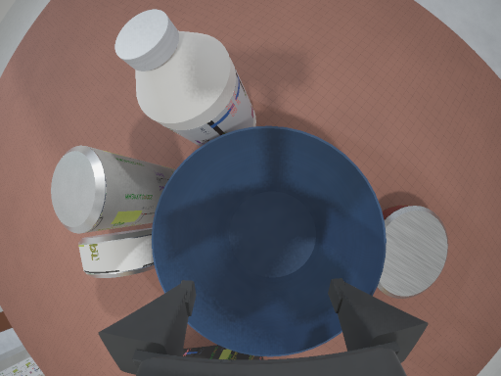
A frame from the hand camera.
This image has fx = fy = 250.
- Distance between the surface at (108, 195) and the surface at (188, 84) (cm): 7
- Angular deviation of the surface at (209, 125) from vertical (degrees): 0
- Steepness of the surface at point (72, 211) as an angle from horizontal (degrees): 0
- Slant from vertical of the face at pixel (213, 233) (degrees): 36
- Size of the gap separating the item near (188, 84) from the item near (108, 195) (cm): 3
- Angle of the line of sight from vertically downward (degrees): 10
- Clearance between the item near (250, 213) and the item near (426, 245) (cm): 2
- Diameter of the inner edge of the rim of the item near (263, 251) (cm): 16
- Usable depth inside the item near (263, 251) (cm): 7
